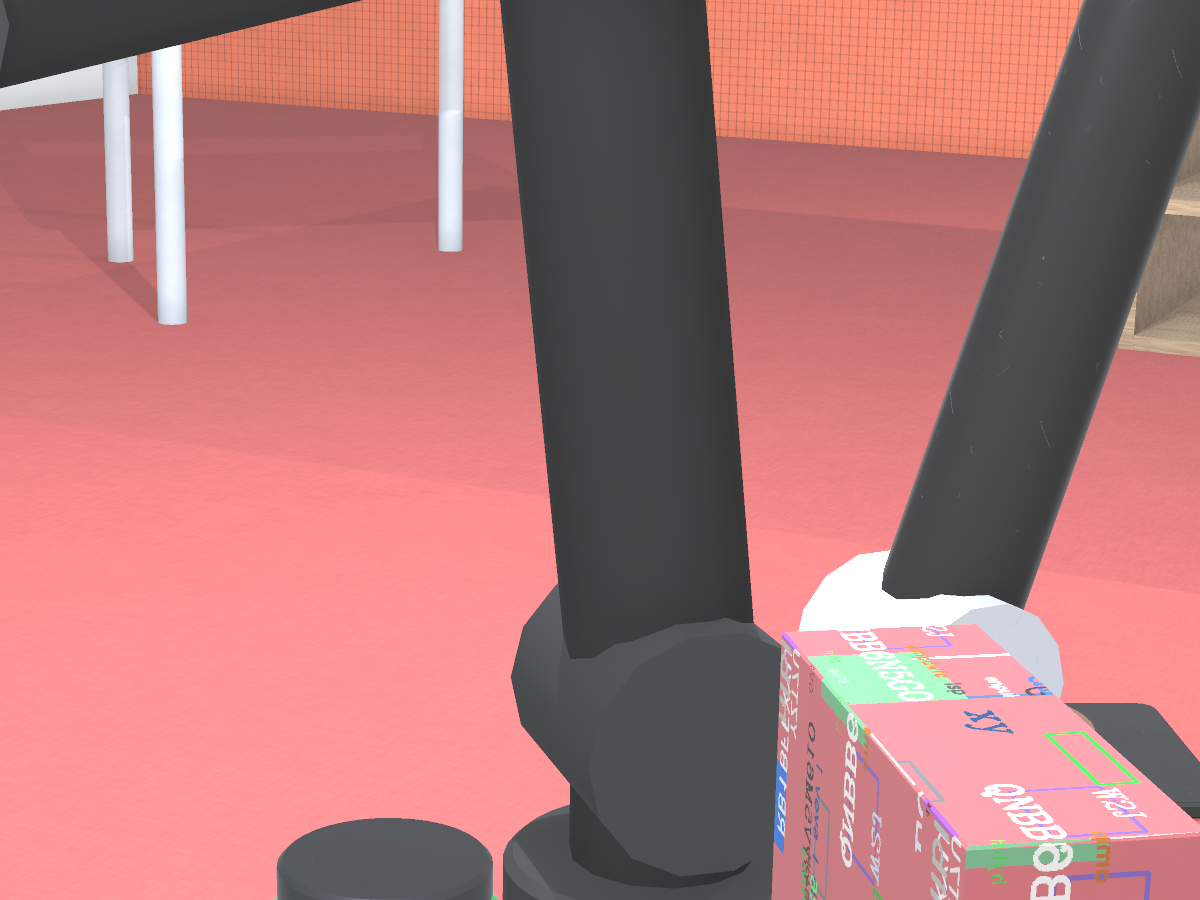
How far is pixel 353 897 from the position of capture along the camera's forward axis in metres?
0.80

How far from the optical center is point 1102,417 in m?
2.02

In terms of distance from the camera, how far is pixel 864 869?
63.0 centimetres

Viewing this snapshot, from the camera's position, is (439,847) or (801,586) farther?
(801,586)

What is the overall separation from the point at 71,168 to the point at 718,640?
2.69 meters

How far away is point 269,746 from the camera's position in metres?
1.23

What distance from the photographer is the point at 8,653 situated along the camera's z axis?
1.37 metres

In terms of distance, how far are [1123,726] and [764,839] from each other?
0.35 meters

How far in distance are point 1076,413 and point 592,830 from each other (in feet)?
0.99

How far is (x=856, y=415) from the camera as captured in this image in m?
2.00

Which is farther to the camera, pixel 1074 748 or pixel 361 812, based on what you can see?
pixel 361 812

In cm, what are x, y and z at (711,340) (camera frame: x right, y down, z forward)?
(4.4, -4.3, 94.3)

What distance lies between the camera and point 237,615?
4.740ft

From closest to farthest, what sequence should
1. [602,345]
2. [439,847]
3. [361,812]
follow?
1. [439,847]
2. [602,345]
3. [361,812]

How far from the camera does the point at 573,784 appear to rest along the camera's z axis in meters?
0.98

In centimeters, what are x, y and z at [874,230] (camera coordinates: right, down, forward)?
(34.4, -27.5, 303.0)

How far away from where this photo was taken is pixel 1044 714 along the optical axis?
25.16 inches

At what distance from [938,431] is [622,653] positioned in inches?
7.72

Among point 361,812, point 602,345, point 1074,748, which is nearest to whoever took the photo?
point 1074,748

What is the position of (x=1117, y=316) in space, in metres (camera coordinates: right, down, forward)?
(0.172, -0.044, 0.802)

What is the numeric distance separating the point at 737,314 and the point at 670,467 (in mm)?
1513

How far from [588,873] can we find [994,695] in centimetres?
38.0
